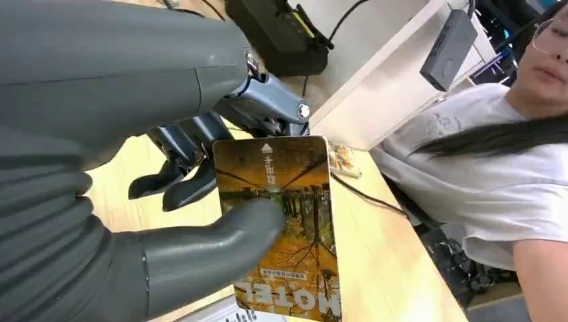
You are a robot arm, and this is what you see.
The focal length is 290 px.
real distance the spot at pixel (x=341, y=179) to the spot at pixel (x=145, y=202) ... 10 inches
which farther the spot at pixel (x=341, y=179) or the spot at pixel (x=145, y=202) ... The spot at pixel (x=341, y=179)
the spot at pixel (x=400, y=194) depth ... 21 inches
